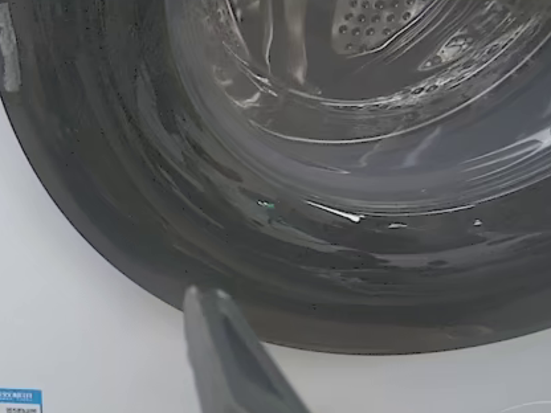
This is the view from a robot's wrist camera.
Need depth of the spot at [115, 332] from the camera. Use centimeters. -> 48.9 cm or so.
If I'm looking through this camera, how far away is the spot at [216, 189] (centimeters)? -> 41.8 cm from the camera.
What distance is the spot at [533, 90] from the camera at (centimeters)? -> Around 48.2 cm.
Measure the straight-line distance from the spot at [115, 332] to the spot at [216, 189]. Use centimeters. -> 15.3 cm
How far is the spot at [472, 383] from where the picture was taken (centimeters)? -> Roughly 59.0 cm.
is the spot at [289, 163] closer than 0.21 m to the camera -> No.
